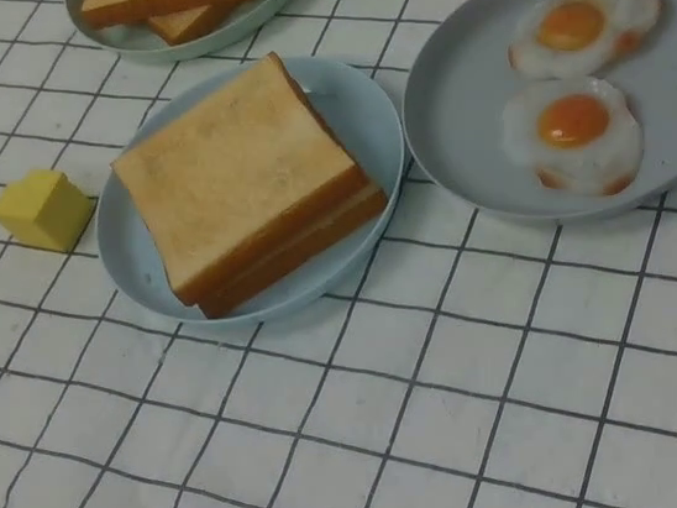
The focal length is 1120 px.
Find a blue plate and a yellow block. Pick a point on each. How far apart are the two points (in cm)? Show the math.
Blue plate: at (355, 106), depth ≈ 66.0 cm
Yellow block: at (42, 209), depth ≈ 64.5 cm
Difference in the image plane ≈ 18.9 cm
Depth difference = 66.0 - 64.5 = 1.5 cm
Distance = √(difference in the image plane² + depth difference²) = √(18.9² + 1.5²) = 19.0 cm
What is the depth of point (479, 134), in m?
0.627
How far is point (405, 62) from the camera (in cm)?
68.1
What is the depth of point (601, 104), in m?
0.606
